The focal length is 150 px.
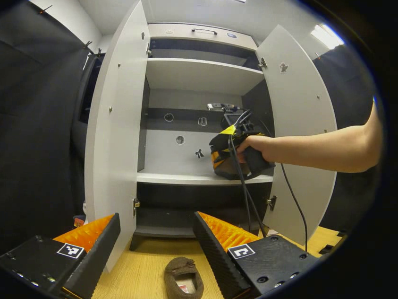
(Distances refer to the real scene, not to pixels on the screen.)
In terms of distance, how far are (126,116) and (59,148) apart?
728 mm

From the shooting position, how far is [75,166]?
0.715 m

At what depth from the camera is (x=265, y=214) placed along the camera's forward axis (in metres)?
0.520

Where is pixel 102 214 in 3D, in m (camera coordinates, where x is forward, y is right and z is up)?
(0.184, -0.147, -0.121)

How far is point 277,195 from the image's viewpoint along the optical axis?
0.486 metres

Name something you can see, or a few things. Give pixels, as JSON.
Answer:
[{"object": "floor", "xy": [139, 279]}]

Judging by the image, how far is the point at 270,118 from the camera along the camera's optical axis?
0.588 meters

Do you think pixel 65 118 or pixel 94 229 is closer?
pixel 94 229

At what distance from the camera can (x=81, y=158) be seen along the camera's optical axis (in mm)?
722

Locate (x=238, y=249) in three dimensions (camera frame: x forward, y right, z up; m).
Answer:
(0.076, 0.031, -0.072)

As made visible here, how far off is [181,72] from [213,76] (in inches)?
6.00

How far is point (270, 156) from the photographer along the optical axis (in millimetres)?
326

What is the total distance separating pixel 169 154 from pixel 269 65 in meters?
0.706

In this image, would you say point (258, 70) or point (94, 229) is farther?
point (258, 70)

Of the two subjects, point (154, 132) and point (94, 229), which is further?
point (154, 132)

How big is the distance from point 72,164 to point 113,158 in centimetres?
78.8

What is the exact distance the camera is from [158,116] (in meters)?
0.746

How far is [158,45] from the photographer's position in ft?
1.954
